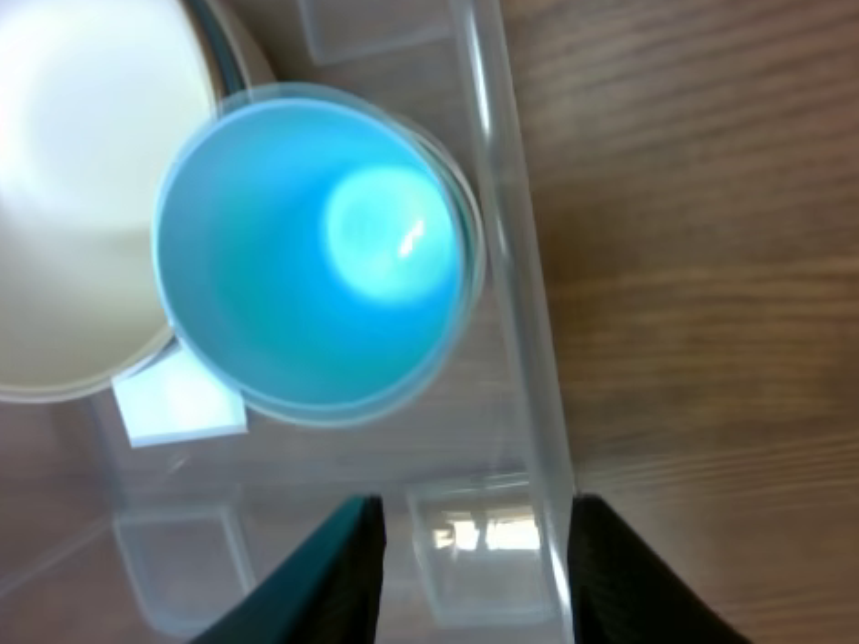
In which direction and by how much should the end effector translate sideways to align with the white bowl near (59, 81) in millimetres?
left 171mm

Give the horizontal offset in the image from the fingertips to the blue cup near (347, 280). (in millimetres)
left 44mm

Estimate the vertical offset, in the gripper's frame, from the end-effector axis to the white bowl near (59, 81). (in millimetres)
up 58mm

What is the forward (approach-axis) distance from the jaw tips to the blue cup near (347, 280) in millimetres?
approx. 132mm

